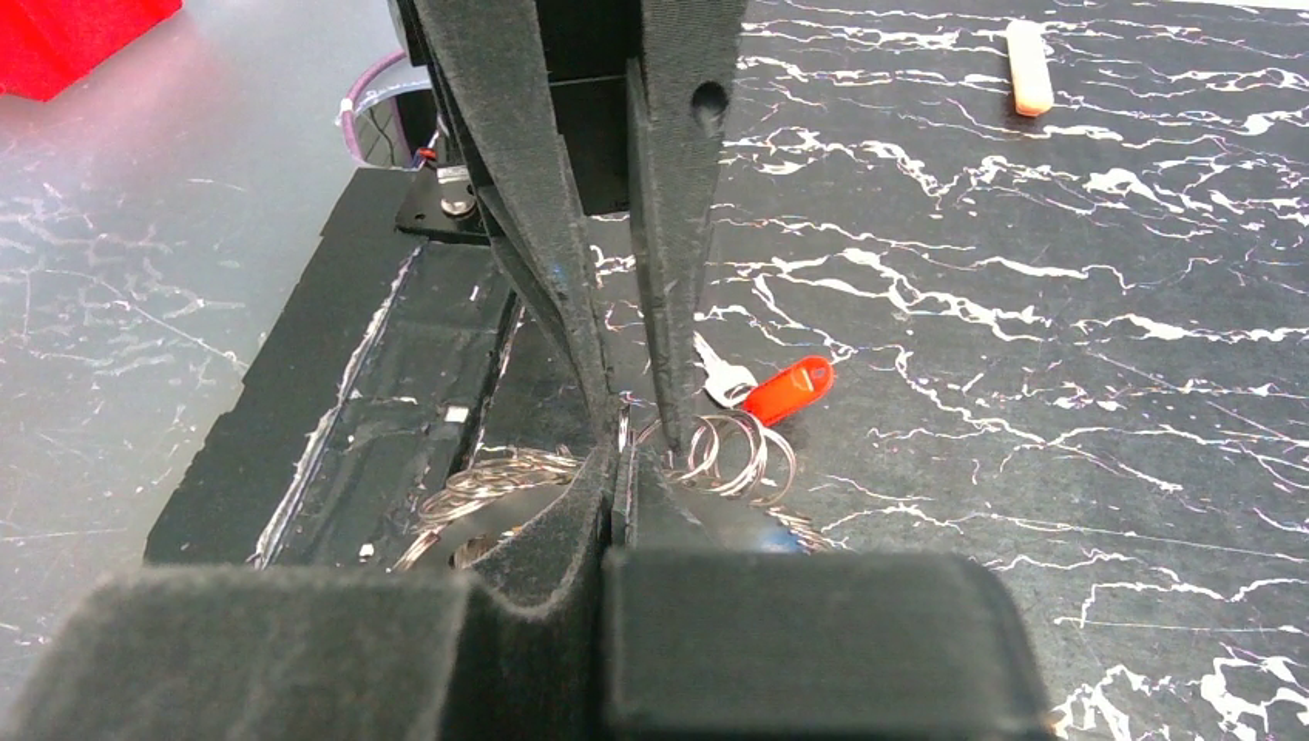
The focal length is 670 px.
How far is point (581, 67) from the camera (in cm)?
14.9
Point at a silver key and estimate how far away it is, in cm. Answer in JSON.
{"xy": [729, 385], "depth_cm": 33.4}
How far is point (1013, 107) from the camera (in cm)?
47.7
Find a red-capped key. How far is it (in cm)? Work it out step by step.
Position in the image: (797, 386)
Edges: (752, 414), (831, 366)
Apparent size = sqrt((831 - 752)**2 + (414 - 366)**2) = 92 px
True size ~ 4.3 cm
Depth = focal length * true size / apparent size = 670 * 4.3 / 92 = 31.3 cm
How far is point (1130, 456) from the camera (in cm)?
31.5
